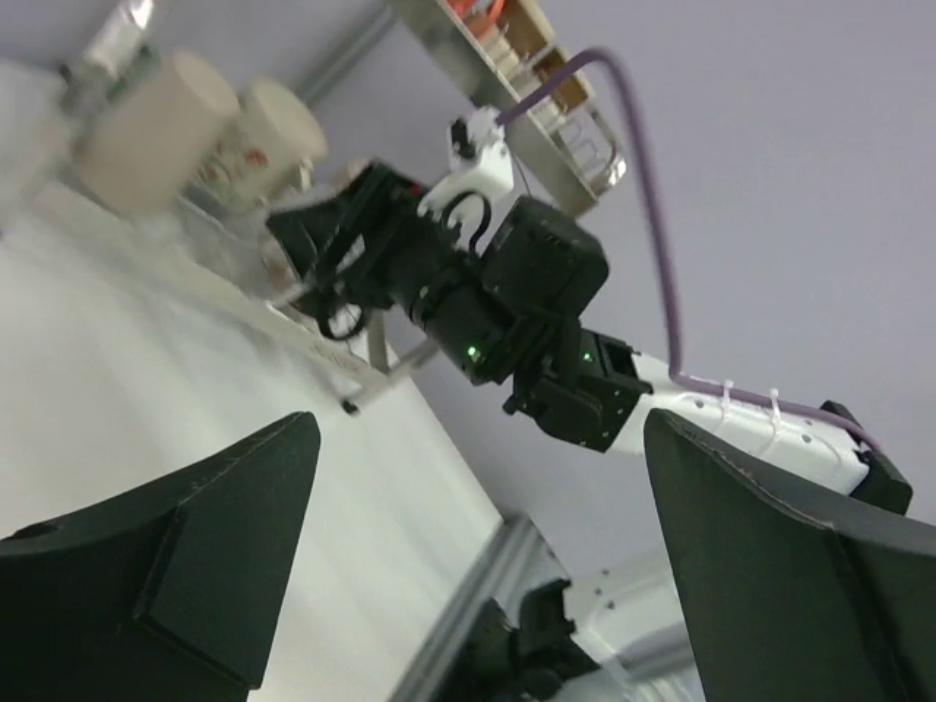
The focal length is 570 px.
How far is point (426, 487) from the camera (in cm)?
72.8
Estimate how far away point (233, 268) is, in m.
0.580
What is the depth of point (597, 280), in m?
0.343
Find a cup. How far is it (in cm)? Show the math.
Pixel: (141, 152)
Edges: (101, 202), (210, 66)
Apparent size = sqrt((210 - 101)^2 + (202 - 66)^2) = 174 px
True size ≈ 14.8 cm
Depth = focal length * true size / apparent size = 570 * 14.8 / 174 = 48.5 cm
